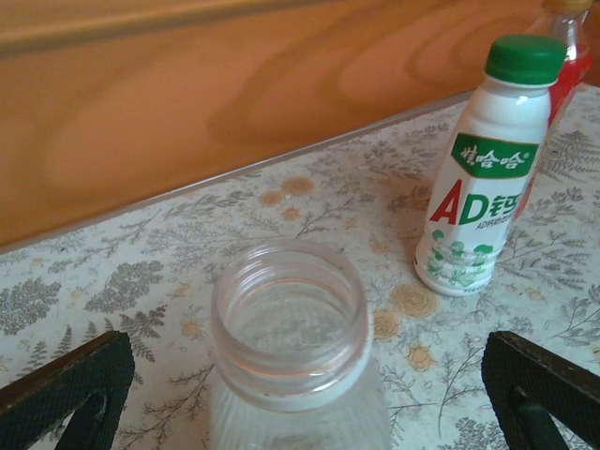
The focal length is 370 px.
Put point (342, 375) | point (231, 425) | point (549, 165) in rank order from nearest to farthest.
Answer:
point (231, 425), point (342, 375), point (549, 165)

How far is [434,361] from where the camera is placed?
277mm

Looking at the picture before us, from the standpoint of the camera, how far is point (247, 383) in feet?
0.88

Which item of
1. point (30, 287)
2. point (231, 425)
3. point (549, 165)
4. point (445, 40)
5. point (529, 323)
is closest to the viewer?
point (231, 425)

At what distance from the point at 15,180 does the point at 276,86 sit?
0.32 meters

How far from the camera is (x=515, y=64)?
8.06 inches

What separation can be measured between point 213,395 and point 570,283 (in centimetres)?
32.1

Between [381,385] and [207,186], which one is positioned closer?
[381,385]

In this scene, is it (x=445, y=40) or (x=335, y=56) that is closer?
(x=335, y=56)

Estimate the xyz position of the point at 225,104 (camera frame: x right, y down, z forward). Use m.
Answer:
(-0.096, -0.153, 0.465)

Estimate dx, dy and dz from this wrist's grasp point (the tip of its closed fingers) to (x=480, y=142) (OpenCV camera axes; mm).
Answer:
(113, -85, 137)

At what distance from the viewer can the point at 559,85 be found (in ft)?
0.90

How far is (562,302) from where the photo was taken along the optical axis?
0.31 meters

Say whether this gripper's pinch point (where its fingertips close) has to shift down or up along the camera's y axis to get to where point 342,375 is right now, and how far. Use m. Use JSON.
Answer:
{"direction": "down", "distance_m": 0.079}

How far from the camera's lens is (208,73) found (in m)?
0.43

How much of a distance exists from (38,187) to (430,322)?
433mm

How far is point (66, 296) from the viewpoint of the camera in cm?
33.6

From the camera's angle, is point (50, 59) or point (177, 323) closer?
point (177, 323)

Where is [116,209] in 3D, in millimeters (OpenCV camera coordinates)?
(-228, -18, 451)

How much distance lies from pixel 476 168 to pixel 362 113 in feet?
1.24

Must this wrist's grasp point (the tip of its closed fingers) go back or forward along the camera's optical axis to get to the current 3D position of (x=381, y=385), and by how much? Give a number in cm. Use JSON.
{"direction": "forward", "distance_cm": 16.9}

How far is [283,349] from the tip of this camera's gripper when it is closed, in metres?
0.20

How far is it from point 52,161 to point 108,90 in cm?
10.1

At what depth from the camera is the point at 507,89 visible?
21.3cm

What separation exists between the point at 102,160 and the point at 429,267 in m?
0.38

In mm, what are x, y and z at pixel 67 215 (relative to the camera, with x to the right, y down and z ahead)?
(-282, -11, 437)

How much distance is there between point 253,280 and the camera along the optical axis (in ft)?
1.12
